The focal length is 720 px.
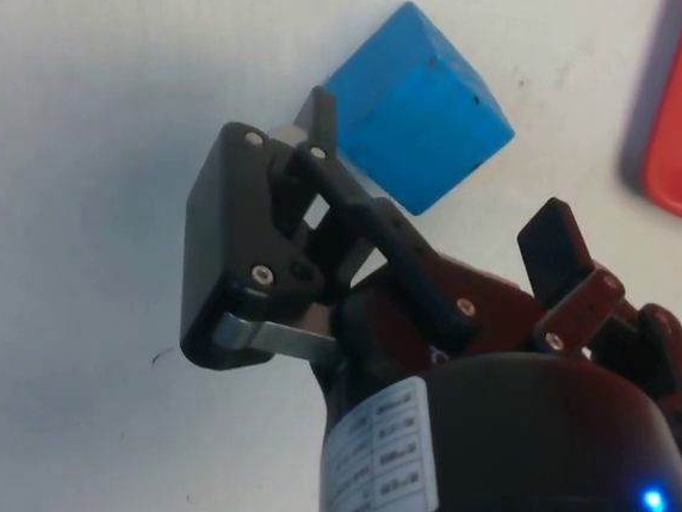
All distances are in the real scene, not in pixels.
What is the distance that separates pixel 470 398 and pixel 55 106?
9.86 inches

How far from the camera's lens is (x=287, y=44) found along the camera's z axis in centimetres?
29.7

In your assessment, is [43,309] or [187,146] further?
[43,309]

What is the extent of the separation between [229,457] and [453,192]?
0.736 feet

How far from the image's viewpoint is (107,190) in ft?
1.083

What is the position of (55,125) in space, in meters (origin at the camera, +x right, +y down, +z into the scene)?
(-0.121, -0.055, 0.309)

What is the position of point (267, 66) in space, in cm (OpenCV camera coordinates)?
(-3.1, -7.9, 30.2)

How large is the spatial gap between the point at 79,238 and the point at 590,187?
24.6 centimetres

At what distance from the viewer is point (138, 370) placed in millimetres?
400

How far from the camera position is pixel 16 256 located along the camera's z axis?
34.7cm

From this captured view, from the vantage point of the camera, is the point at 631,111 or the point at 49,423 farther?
the point at 49,423

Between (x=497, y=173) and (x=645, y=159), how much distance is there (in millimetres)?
65

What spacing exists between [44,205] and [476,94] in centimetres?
20.0

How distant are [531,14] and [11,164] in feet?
0.755

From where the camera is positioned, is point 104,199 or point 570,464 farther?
point 104,199

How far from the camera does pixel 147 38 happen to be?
29.1cm

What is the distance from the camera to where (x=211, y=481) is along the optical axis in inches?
18.27

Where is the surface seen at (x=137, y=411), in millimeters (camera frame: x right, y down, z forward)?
(-117, 90, 419)

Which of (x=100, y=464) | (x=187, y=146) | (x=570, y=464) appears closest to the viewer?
(x=570, y=464)

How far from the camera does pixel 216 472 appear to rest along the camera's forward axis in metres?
0.459

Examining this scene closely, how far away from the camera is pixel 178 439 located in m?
0.437

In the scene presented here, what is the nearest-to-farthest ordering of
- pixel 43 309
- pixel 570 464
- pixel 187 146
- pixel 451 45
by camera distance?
pixel 570 464, pixel 451 45, pixel 187 146, pixel 43 309

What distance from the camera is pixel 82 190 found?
32.9 centimetres
